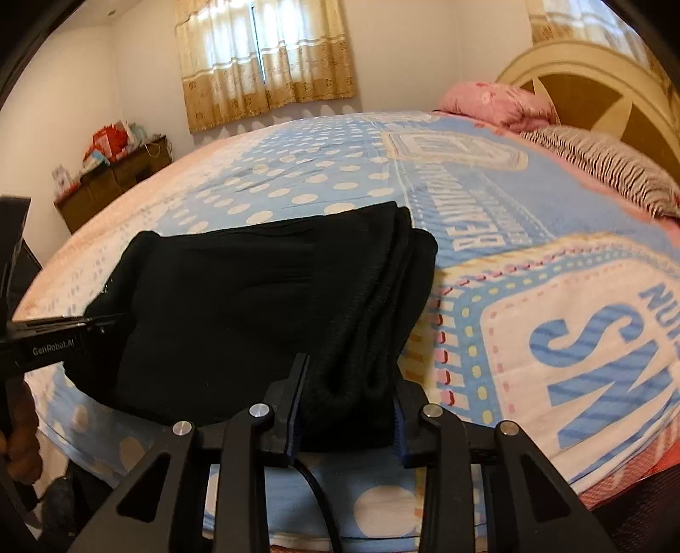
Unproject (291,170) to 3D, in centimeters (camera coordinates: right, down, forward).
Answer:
(-8.1, -19.8, 38.5)

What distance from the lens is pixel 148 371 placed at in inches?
4.99

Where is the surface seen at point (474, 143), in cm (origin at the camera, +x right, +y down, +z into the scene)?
(31.0, -34.9, 47.6)

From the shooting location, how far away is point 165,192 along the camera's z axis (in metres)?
0.474

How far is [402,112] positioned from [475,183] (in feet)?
3.501

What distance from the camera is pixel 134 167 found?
1463 mm

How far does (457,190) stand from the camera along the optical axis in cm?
26.1

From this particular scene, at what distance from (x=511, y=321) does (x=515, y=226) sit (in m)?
0.111

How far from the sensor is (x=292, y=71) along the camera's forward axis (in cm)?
147.5

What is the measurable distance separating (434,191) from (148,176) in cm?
251.3

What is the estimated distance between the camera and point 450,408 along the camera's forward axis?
0.103 meters

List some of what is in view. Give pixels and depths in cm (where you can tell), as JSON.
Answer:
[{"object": "pants", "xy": [255, 306], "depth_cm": 14.3}, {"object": "wooden dresser", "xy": [115, 179]}]

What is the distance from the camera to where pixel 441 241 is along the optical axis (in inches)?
7.53

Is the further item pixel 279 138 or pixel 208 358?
pixel 279 138

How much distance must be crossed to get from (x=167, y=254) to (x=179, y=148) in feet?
8.457

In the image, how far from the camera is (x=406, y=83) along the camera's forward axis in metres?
1.551

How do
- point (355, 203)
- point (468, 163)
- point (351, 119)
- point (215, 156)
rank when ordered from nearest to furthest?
point (355, 203) < point (468, 163) < point (215, 156) < point (351, 119)
